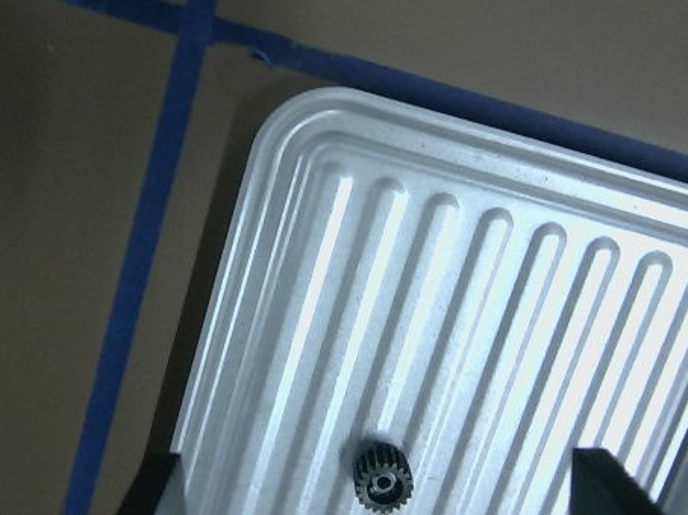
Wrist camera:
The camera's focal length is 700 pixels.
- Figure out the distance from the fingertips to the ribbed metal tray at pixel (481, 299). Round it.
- 11 cm
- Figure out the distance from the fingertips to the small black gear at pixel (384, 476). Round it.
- 10 cm
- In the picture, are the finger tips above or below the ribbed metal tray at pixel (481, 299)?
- below
